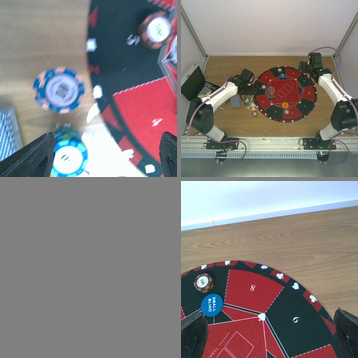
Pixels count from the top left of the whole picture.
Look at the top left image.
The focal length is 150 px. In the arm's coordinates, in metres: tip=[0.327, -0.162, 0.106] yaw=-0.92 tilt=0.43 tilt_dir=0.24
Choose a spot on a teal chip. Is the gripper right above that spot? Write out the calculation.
Teal chip: pixel (67, 157)
Where the gripper would land: (93, 113)
Offset right in the image: about -0.030 m
Offset up in the image: about -0.033 m
Image right, in the arm's axes = (cos(yaw), sin(yaw)) = (cos(-0.92), sin(-0.92)) = (0.606, -0.796)
Image up, in the arm's axes = (-sin(yaw), cos(yaw)) = (0.796, 0.606)
Move = offset right * image right + offset up * image up = -0.030 * (0.606, -0.796) + (-0.033) * (0.796, 0.606) = (-0.044, 0.004) m
Target = tip + move = (0.327, -0.162) + (-0.044, 0.004) = (0.283, -0.158) m
Distance to move = sqrt((-0.044)^2 + 0.004^2) = 0.044 m
Lined up (within 0.02 m)? 0.044 >= 0.02, so no
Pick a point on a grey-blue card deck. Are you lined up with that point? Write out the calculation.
Grey-blue card deck: pixel (0, 134)
Where the gripper would land: (93, 113)
Offset right in the image: about -0.097 m
Offset up in the image: about -0.012 m
Image right, in the arm's axes = (cos(yaw), sin(yaw)) = (cos(-0.92), sin(-0.92)) = (0.606, -0.796)
Image up, in the arm's axes = (-sin(yaw), cos(yaw)) = (0.796, 0.606)
Move = offset right * image right + offset up * image up = -0.097 * (0.606, -0.796) + (-0.012) * (0.796, 0.606) = (-0.068, 0.070) m
Target = tip + move = (0.327, -0.162) + (-0.068, 0.070) = (0.259, -0.092) m
Distance to move = sqrt((-0.068)^2 + 0.070^2) = 0.098 m
Lined up (within 0.02 m)? 0.098 >= 0.02, so no
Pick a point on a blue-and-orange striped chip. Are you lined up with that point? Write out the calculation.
Blue-and-orange striped chip: pixel (59, 89)
Where the gripper would land: (93, 113)
Offset right in the image: about -0.035 m
Offset up in the image: about 0.034 m
Image right, in the arm's axes = (cos(yaw), sin(yaw)) = (cos(-0.92), sin(-0.92)) = (0.606, -0.796)
Image up, in the arm's axes = (-sin(yaw), cos(yaw)) = (0.796, 0.606)
Move = offset right * image right + offset up * image up = -0.035 * (0.606, -0.796) + 0.034 * (0.796, 0.606) = (0.006, 0.048) m
Target = tip + move = (0.327, -0.162) + (0.006, 0.048) = (0.333, -0.114) m
Distance to move = sqrt(0.006^2 + 0.048^2) = 0.048 m
Lined up (within 0.02 m)? 0.048 >= 0.02, so no
